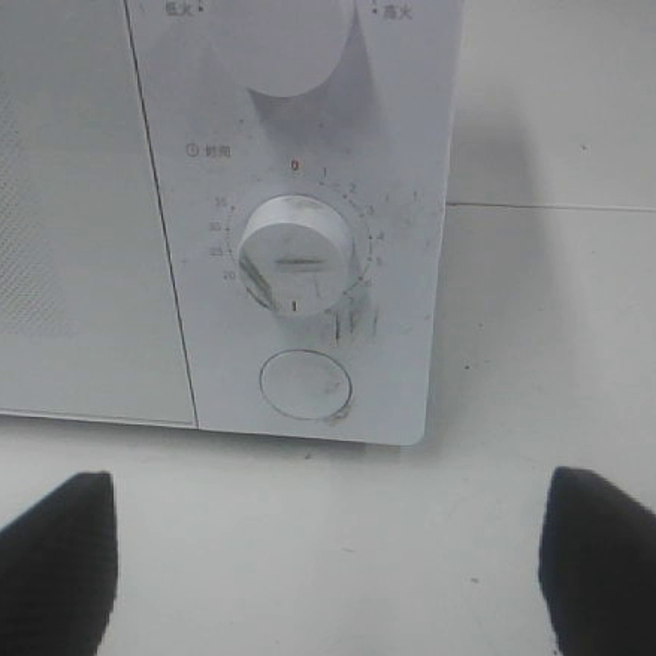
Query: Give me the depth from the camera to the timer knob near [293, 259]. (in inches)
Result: 9.1 inches or so.
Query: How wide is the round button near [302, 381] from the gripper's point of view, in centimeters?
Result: About 3.5 centimeters across.
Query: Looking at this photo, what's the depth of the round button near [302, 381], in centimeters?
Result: The depth is 28.3 centimeters.
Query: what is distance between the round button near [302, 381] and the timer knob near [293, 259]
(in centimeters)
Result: They're about 6.6 centimeters apart.
